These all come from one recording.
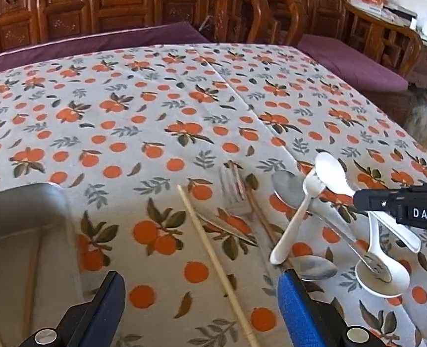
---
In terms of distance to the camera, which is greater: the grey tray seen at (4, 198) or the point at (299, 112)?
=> the point at (299, 112)
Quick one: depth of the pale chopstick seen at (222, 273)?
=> about 240 millimeters
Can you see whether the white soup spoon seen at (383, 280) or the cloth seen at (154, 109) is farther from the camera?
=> the cloth
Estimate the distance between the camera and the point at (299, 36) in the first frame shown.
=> about 847 millimeters
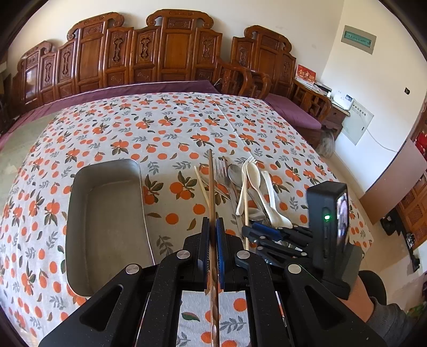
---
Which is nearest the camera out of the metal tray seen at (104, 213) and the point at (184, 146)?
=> the metal tray seen at (104, 213)
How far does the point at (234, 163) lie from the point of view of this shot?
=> about 369 millimeters
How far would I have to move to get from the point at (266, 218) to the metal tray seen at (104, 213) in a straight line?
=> about 285 millimeters
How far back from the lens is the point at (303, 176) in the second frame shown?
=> about 395 millimeters
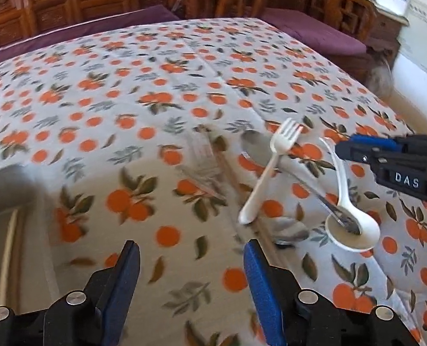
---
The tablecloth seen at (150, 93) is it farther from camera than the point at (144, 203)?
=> yes
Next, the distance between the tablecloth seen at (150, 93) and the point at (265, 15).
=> about 973 millimeters
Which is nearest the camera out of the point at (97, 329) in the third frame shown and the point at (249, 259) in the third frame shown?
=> the point at (97, 329) in the third frame shown
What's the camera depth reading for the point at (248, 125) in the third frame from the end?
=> about 423 millimeters
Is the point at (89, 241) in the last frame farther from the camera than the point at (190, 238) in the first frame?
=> no
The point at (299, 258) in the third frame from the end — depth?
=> about 259 millimeters
